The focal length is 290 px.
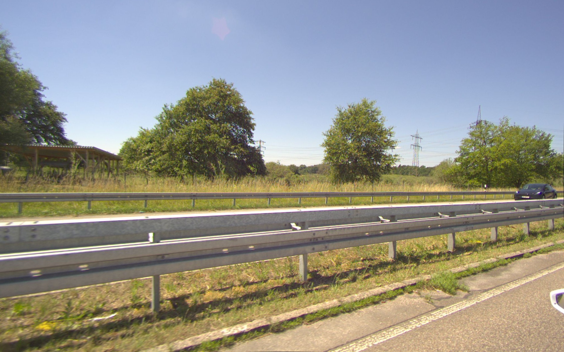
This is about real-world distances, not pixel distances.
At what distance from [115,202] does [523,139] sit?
223 feet

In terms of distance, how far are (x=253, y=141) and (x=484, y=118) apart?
134 ft

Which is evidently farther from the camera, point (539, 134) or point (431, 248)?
point (539, 134)

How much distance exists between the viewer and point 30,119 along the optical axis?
4125 cm

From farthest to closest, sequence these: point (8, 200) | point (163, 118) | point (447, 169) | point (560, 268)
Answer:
point (447, 169), point (163, 118), point (8, 200), point (560, 268)

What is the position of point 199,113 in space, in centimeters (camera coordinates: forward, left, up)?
(3423, 998, 736)

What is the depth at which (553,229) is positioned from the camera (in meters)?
8.56

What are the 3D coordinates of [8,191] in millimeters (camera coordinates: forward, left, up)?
(9868, 9419, -430)

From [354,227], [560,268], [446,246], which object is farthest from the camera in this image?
[446,246]

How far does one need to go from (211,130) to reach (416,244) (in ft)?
99.1

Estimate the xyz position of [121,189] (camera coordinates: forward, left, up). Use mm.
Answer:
(13408, 7524, -498)

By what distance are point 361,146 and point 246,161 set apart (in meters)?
14.2

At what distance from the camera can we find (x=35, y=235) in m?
6.93

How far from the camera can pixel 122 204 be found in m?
12.2

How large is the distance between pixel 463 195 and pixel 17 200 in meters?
31.6

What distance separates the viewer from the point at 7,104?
17089 millimetres

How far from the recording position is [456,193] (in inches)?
1143

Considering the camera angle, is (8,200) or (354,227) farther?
(8,200)

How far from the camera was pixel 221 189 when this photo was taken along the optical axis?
16.3 m

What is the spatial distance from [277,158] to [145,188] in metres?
56.4

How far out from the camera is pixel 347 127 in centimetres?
3095

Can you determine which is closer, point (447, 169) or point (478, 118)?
point (478, 118)

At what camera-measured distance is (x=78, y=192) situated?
35.9ft
